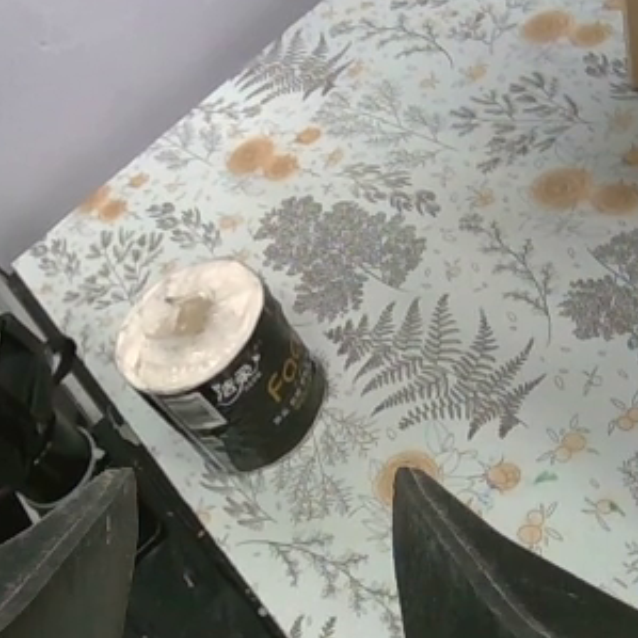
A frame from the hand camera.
In real life, the black-wrapped roll is about 136 millimetres long.
A gripper closing on the black-wrapped roll needs an opening of about 95 millimetres.
The picture puts the black-wrapped roll at a depth of 484 millimetres.
